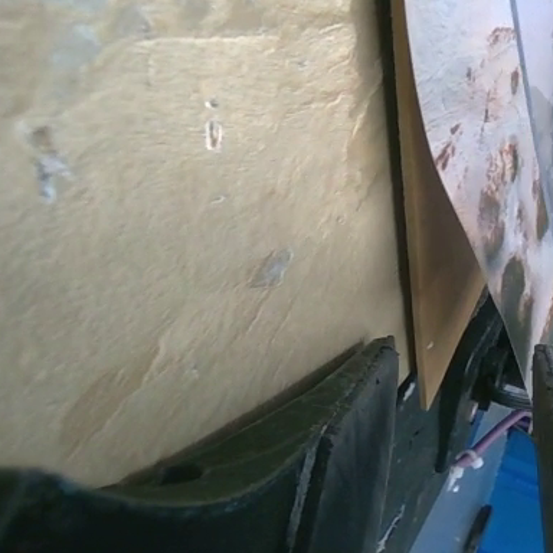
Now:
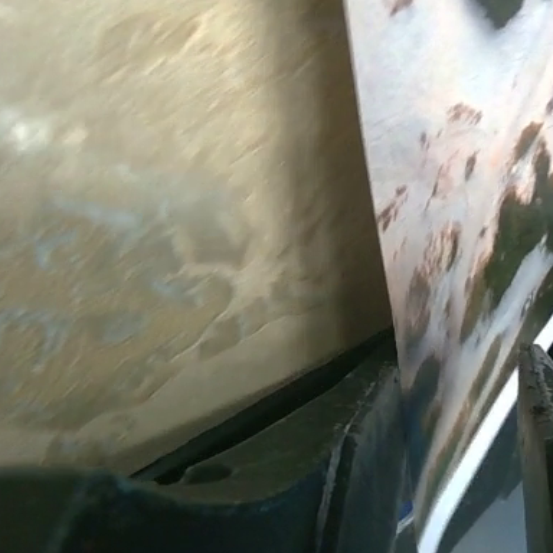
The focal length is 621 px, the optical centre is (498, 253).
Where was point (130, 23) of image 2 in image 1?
[93, 390]
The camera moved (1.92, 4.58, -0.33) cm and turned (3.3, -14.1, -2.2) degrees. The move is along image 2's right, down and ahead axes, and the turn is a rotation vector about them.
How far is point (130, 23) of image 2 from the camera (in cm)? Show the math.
Same point in image 1: (93, 390)
Lens distortion: small
Without the rotation = (93, 390) rotated by (-3.3, 14.1, 2.2) degrees = (276, 399)
Parallax in y = 399 - 23 = 376 px
Pixels from centre = 399 - 253 = 146 px
Depth = (focal length * move down - pixels from centre * move ahead) / parallax = (621 * 4.58 - 146 * (-0.33)) / 376 = (2844.18 - (-48.18)) / 376 = 2892.36 / 376 = 7.7 cm
